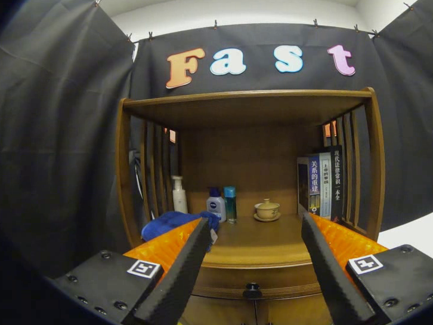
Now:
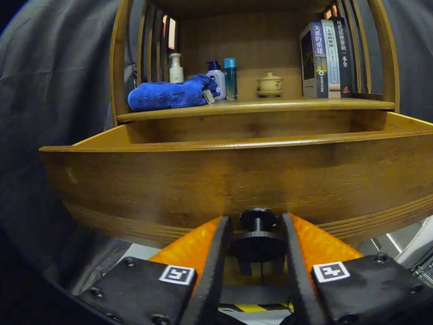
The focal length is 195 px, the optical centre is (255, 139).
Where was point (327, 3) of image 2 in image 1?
[327, 119]
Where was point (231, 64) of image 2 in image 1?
[231, 194]
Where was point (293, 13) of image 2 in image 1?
[292, 127]
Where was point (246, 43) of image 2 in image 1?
[244, 163]
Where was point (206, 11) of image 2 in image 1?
[206, 126]
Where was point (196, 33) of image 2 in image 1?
[196, 146]
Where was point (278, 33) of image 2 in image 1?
[276, 151]
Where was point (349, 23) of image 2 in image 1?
[347, 154]
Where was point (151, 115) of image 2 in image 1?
hidden
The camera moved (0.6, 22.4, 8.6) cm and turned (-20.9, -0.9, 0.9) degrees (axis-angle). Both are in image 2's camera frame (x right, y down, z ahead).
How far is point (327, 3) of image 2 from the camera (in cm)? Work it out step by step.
Same point in image 1: (327, 119)
Lens distortion: too large to triangulate
Estimated depth: about 46.1 cm
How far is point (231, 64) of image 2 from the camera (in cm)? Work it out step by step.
Same point in image 1: (231, 194)
Lens distortion: too large to triangulate
Estimated depth: about 53.9 cm
